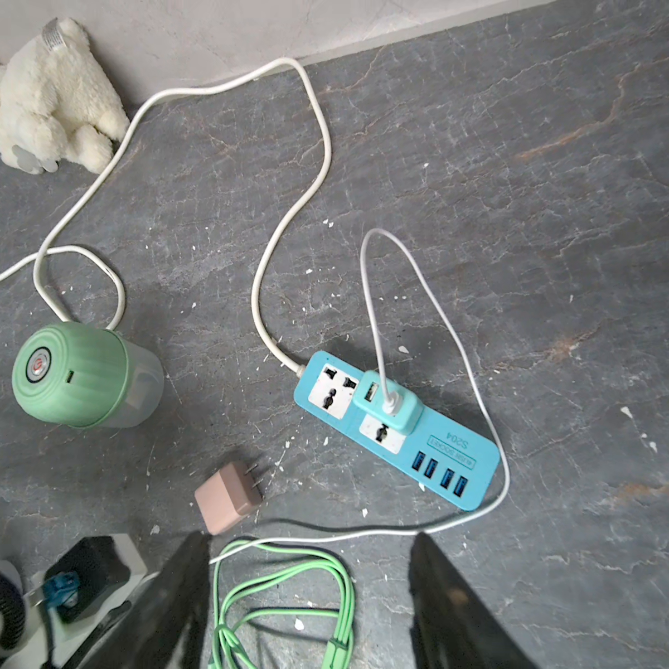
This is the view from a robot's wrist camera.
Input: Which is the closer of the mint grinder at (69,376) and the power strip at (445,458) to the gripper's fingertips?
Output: the power strip
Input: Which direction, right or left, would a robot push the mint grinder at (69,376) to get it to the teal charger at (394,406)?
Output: right
